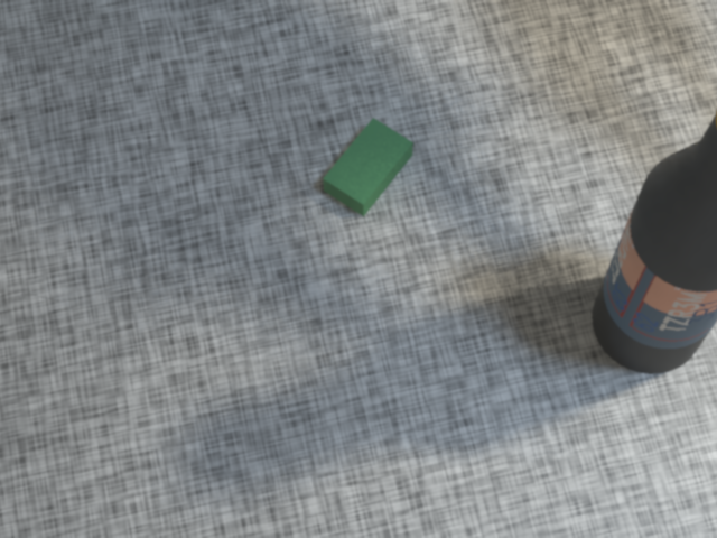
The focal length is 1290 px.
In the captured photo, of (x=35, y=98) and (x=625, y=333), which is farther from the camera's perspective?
(x=35, y=98)

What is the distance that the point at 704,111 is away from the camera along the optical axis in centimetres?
73.2

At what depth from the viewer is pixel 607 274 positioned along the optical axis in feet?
2.092

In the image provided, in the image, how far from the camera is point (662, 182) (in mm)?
541

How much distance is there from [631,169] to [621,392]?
132mm

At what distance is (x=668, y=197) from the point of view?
1.757 ft

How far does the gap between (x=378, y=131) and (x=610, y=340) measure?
172 millimetres

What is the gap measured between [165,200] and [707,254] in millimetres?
312

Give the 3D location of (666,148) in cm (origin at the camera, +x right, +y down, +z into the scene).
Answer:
(17.4, -6.8, 72.3)

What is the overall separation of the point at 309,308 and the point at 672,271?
8.31 inches

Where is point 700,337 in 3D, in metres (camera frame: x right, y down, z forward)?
(0.170, 0.034, 0.633)

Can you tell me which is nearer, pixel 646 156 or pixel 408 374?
pixel 408 374

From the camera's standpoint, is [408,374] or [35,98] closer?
[408,374]

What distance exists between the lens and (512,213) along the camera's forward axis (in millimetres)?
709

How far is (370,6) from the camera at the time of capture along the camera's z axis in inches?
30.07

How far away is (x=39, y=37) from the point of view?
758mm

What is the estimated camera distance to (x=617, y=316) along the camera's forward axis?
633 mm
